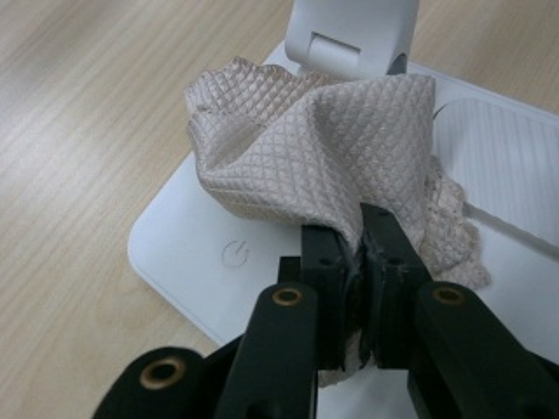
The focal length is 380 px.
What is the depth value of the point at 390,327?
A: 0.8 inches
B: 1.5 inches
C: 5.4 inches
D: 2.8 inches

D

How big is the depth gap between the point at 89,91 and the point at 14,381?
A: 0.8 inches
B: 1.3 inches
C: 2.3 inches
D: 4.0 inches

C

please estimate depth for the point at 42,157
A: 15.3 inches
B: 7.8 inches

B

